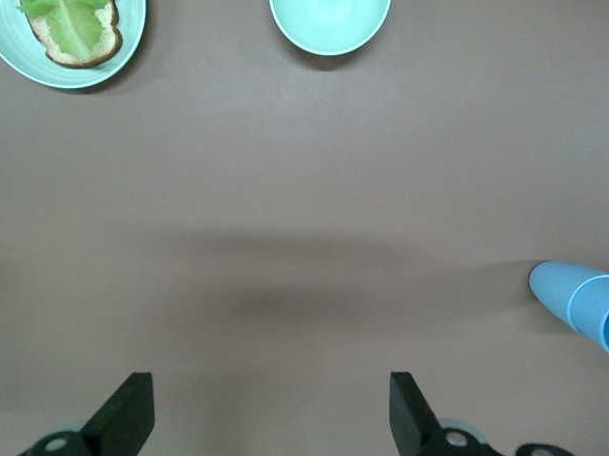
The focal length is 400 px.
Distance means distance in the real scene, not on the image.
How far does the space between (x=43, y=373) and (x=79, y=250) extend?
0.203 m

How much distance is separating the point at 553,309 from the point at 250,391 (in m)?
0.426

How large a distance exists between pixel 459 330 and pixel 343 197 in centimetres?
25.7

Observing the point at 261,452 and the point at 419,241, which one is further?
the point at 261,452

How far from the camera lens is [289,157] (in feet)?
1.732

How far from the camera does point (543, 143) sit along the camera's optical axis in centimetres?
53.1

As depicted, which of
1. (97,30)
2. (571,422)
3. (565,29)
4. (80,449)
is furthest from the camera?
(571,422)

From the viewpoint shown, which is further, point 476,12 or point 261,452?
point 261,452

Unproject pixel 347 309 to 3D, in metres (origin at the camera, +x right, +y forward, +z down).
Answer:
(0.060, 0.571, 0.116)

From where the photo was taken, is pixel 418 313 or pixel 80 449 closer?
pixel 80 449

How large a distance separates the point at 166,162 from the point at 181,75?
0.112 m

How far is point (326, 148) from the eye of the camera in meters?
0.527

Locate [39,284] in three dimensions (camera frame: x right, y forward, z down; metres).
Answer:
(-0.373, 0.556, 0.080)

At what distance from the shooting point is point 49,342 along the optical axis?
1.880 ft

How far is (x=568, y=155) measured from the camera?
1.755ft

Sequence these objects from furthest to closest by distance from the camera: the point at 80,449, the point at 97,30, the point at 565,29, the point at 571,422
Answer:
the point at 571,422, the point at 565,29, the point at 97,30, the point at 80,449

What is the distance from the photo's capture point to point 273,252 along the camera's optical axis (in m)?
0.553

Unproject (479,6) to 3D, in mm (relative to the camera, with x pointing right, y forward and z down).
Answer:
(216, 497, -274)

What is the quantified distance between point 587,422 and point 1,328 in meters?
0.884

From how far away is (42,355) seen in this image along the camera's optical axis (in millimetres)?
577

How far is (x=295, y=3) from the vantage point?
1.572 feet

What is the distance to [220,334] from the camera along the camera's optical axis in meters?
0.575

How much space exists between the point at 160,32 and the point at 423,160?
0.372 m
